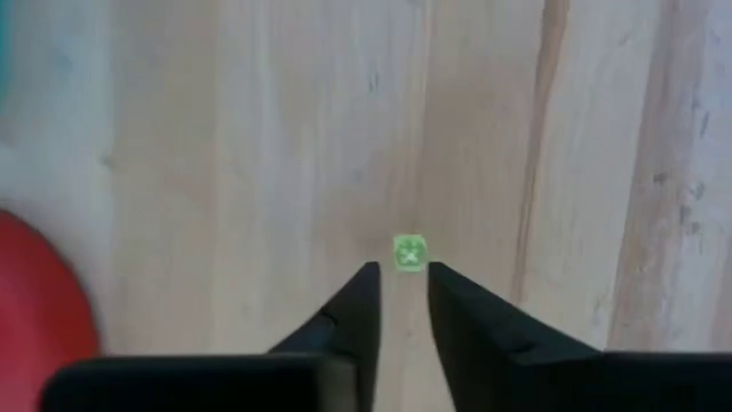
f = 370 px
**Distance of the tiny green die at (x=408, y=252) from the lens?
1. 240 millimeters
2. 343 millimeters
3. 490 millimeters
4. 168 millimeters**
4

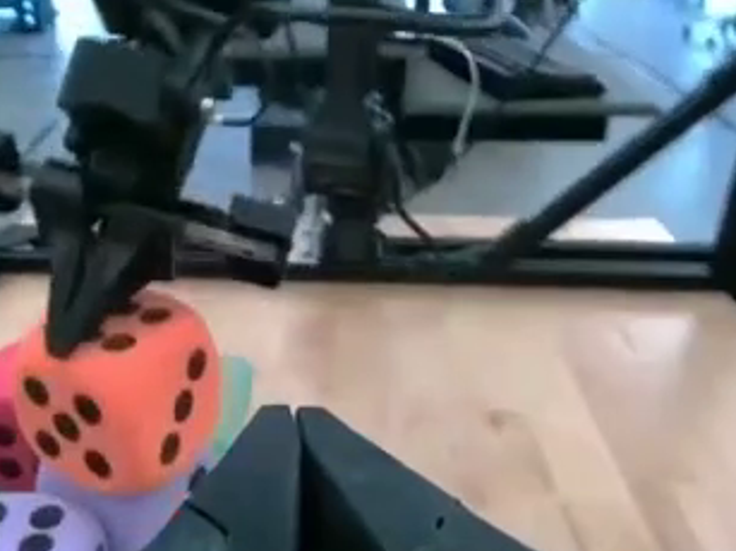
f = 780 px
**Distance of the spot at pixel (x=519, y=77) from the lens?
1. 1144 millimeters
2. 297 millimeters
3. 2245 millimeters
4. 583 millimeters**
1

